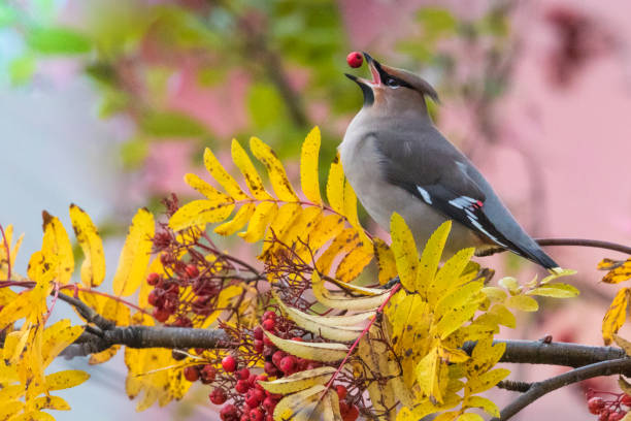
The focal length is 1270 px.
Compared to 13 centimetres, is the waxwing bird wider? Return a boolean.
False

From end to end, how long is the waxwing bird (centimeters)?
About 17.2 centimetres

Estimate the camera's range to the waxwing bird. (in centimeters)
About 78.1 centimetres

